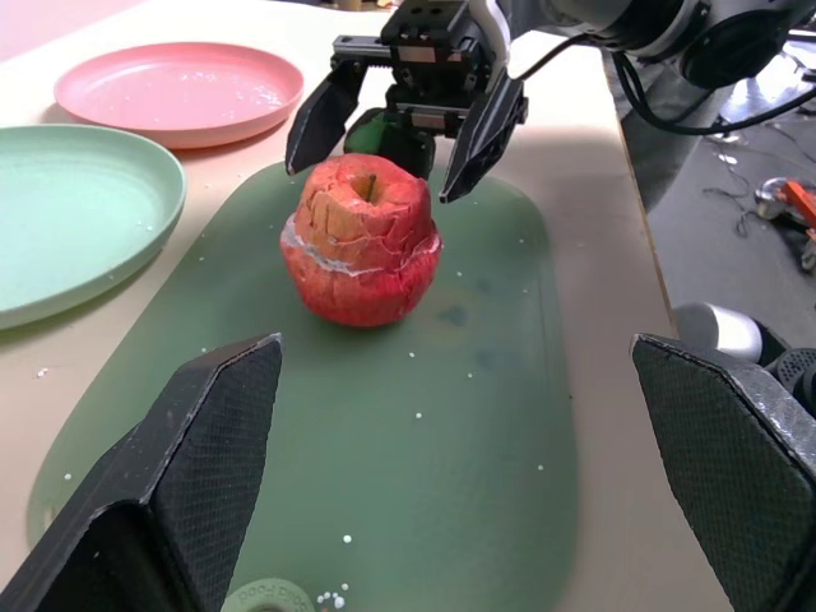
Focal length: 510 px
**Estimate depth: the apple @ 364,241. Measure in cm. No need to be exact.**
20 centimetres.

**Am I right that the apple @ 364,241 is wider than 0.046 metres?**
Yep.

